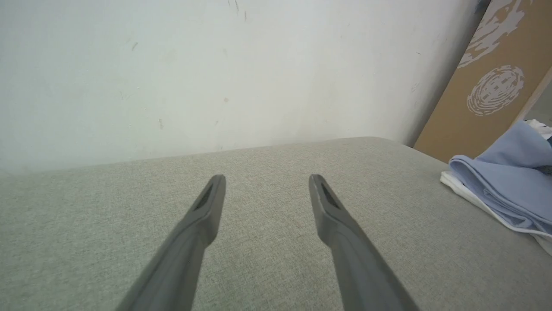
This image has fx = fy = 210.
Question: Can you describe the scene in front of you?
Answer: My two gripper fingers reach up from the bottom of the view over a mostly empty, speckled grey surface. Behind it is a plain white wall with a few small marks. On the right, some pale blue and white cloth sits on the surface, with a brown cardboard panel bearing white printed designs behind it.

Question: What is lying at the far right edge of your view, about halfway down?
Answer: It is a small pile of folded fabric.

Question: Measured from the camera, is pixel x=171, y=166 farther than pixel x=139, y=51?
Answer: Nope.

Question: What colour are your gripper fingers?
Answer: They are grey.

